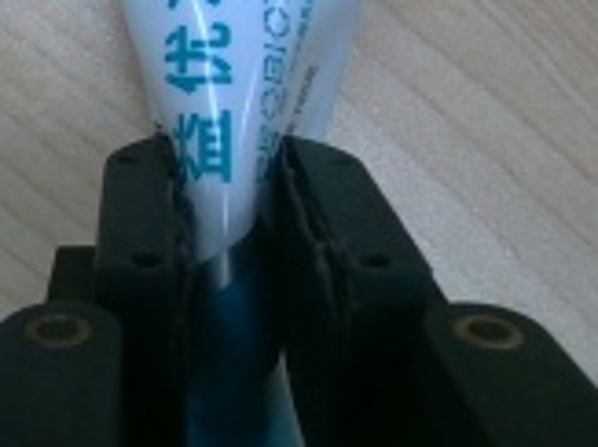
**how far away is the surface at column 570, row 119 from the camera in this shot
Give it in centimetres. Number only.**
13.4

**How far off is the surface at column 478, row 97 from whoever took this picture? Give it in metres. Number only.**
0.131

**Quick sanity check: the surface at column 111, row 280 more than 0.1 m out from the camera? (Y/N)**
N

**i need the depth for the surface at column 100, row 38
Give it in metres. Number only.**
0.118

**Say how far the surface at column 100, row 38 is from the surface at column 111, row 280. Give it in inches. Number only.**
2.3

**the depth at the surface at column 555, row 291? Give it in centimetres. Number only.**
13.6

